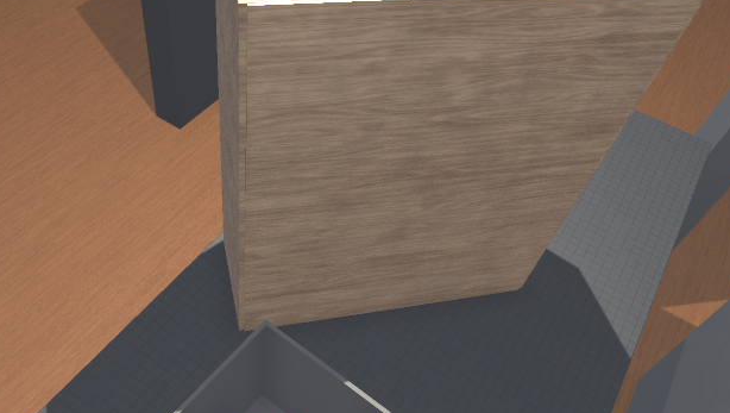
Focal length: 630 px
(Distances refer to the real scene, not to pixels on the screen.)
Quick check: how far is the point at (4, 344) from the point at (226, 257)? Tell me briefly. Around 122.5 cm.
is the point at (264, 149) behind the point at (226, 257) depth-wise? no
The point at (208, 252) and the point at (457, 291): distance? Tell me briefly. About 45.5 cm, straight-line.
